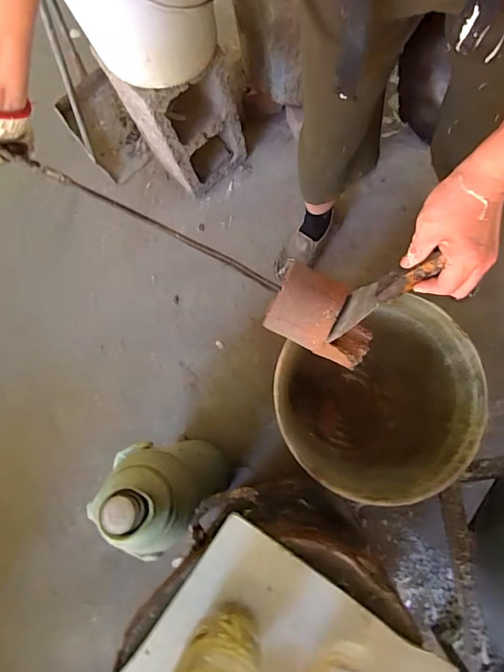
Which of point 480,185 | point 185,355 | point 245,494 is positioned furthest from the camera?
point 185,355

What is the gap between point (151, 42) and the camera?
0.721 metres

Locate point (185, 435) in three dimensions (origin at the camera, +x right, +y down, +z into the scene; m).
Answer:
(-0.144, 0.222, 1.055)

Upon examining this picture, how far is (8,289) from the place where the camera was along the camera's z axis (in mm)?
1205

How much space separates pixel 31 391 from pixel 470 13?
1162mm

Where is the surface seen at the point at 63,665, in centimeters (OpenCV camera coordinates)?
(-35.9, 64.2, 98.4)

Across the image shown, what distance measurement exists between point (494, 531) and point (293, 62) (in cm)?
101.0

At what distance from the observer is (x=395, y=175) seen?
3.698 feet

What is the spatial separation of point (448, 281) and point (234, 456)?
30.32 inches

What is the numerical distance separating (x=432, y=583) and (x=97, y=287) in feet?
3.442

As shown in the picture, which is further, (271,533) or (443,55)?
(443,55)

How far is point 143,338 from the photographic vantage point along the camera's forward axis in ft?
3.655

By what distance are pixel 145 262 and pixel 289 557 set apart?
0.835 metres

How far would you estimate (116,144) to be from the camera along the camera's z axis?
1.233 m

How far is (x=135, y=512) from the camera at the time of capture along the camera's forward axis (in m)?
0.653

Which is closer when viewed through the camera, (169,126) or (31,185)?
(169,126)

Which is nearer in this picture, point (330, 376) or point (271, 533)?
point (271, 533)

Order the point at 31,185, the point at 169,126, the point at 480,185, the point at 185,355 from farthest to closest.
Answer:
1. the point at 31,185
2. the point at 185,355
3. the point at 169,126
4. the point at 480,185

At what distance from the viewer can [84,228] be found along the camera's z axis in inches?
46.26

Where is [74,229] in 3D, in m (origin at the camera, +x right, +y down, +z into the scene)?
(-0.453, -0.287, 1.179)

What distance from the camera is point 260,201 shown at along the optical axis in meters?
1.169

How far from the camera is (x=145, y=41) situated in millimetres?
714

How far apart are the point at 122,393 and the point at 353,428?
1.803 feet
